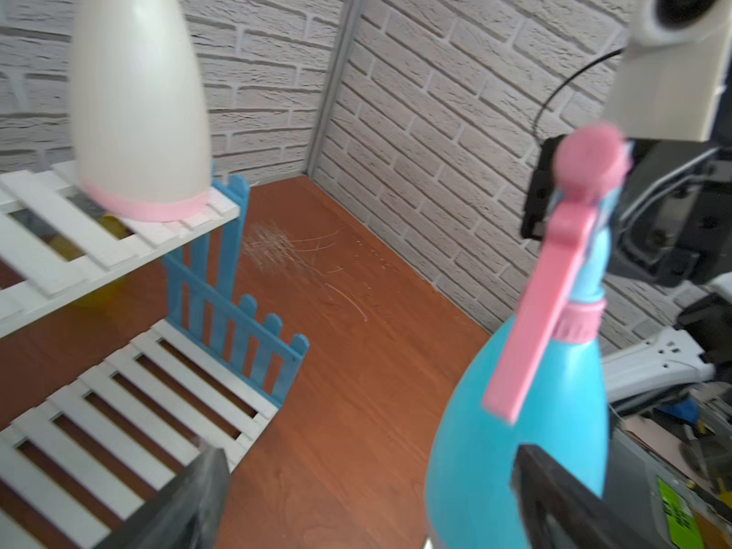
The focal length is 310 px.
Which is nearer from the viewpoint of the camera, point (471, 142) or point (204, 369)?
point (204, 369)

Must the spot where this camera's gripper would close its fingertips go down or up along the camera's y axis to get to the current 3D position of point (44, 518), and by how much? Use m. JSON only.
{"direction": "down", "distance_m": 0.170}

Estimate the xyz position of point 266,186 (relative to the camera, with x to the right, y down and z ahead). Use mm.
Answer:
(-260, -214, 822)

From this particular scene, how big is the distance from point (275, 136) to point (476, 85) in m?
0.491

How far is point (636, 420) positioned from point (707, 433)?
0.725ft

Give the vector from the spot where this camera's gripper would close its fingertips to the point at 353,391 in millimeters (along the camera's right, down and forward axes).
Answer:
(-23, 138, 436)

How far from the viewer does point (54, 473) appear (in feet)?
1.065

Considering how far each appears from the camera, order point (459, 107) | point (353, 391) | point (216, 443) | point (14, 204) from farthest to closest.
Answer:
point (459, 107) → point (353, 391) → point (216, 443) → point (14, 204)

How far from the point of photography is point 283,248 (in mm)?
703

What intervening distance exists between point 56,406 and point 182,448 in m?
0.142

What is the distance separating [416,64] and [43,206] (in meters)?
0.702

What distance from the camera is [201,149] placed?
0.240 meters

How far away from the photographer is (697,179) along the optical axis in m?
0.145

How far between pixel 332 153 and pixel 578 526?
92.9 centimetres

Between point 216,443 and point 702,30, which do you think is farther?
point 216,443

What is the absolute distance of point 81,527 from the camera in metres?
0.300

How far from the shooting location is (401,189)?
32.24 inches

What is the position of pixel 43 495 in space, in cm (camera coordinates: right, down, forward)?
(-31.8, 20.4, 30.5)

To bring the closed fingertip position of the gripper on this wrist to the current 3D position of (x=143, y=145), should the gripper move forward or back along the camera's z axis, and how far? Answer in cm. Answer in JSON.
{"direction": "forward", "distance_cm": 10.7}

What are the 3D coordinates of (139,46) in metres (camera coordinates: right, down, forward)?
(-0.124, -0.117, 0.175)

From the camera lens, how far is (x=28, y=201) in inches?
8.24

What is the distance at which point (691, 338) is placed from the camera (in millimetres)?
395

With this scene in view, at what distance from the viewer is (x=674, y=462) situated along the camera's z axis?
72.0 centimetres

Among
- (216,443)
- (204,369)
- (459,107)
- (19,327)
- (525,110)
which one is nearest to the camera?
(19,327)

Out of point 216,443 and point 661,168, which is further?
point 216,443

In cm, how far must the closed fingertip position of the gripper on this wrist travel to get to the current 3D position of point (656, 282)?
17.9

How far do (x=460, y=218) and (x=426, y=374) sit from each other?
14.43 inches
